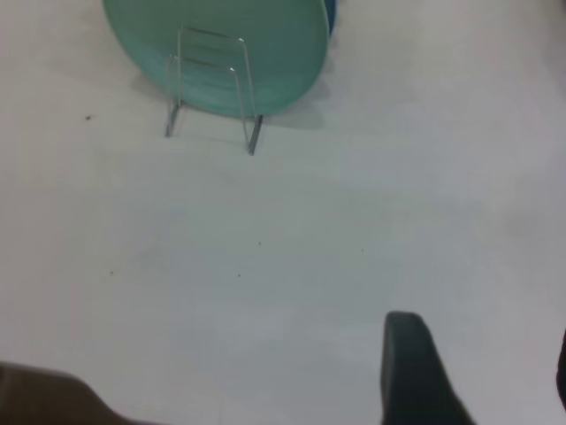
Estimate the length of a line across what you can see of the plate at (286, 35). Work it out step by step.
Physical size ≈ 18.5 cm
Edge pixels: (131, 57), (325, 57)
Apparent size = 325 - 131 = 194 px
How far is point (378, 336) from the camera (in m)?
0.437
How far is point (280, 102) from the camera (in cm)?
51.3
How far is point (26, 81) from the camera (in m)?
0.552
